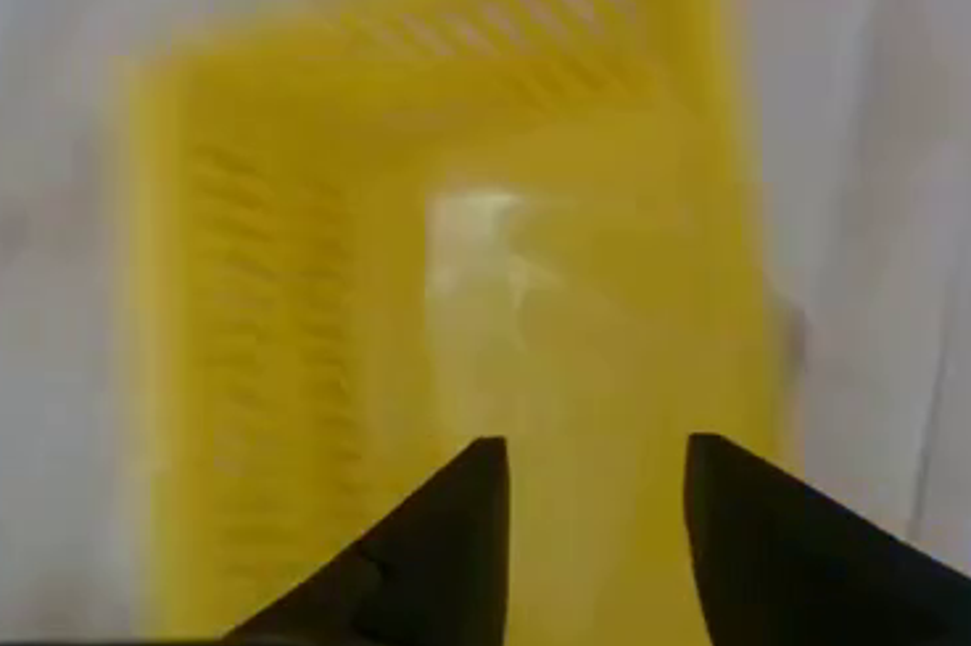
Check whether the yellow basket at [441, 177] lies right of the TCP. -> No.
